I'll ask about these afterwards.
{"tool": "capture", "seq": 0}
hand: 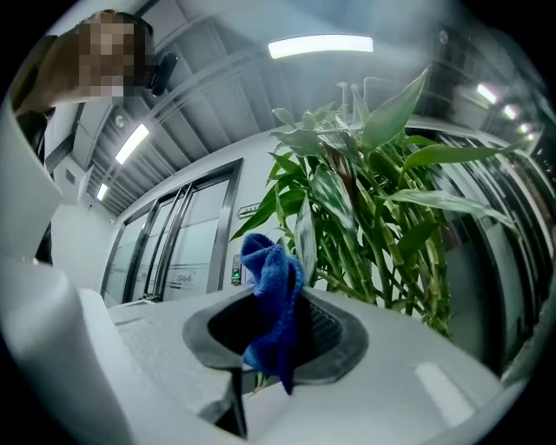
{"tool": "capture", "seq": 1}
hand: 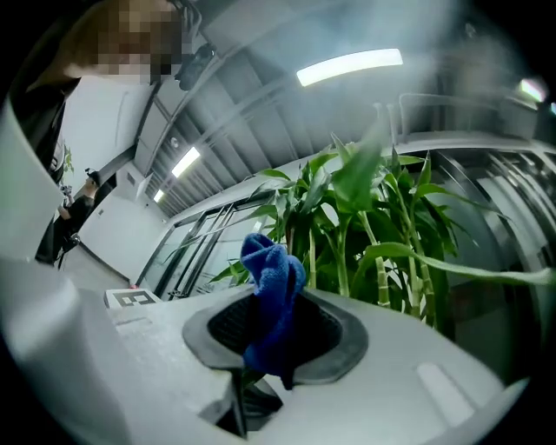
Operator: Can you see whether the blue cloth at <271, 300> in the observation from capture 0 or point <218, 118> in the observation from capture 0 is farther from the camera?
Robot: Point <218, 118> in the observation from capture 0
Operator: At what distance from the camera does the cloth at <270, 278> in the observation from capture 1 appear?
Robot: Roughly 0.08 metres
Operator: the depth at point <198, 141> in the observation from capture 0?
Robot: Roughly 1.77 metres
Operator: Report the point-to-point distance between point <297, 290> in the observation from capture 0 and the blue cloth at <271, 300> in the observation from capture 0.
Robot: Roughly 0.02 metres
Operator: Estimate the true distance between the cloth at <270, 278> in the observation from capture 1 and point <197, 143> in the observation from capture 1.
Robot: Roughly 2.97 metres
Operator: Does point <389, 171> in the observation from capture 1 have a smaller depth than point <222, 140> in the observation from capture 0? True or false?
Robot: True
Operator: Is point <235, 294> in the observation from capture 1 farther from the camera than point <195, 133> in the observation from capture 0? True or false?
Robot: False
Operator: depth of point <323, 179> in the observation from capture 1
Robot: Roughly 0.26 metres
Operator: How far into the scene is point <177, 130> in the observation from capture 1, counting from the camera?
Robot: Roughly 1.92 metres
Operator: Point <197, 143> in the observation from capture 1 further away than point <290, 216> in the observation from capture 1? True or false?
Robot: True
